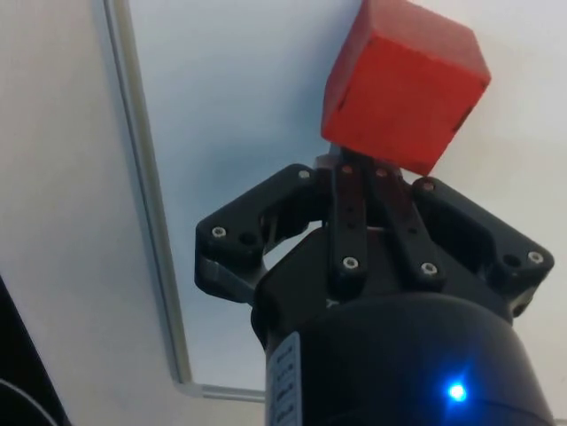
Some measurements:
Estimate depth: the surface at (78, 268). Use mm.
369 mm.
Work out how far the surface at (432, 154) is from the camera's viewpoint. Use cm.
20.4 cm.
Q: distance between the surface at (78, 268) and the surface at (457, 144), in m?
0.256 m.
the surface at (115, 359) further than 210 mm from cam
Yes.
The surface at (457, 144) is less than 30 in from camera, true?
Yes.
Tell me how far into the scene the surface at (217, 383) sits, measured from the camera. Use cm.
45.2 cm.
